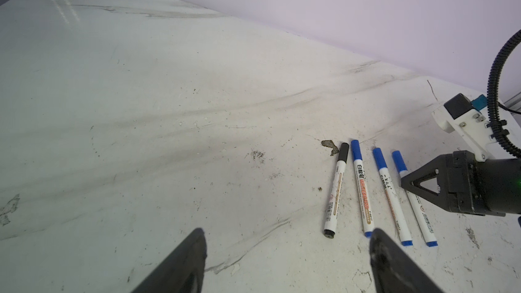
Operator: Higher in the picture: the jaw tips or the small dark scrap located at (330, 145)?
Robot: the small dark scrap located at (330, 145)
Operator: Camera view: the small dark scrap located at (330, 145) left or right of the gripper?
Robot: right
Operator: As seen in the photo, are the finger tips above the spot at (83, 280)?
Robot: yes
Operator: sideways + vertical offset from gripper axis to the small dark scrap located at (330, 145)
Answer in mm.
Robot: right by 70 mm, then down by 97 mm
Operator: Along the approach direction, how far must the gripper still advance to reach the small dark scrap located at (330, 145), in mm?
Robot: 229 mm
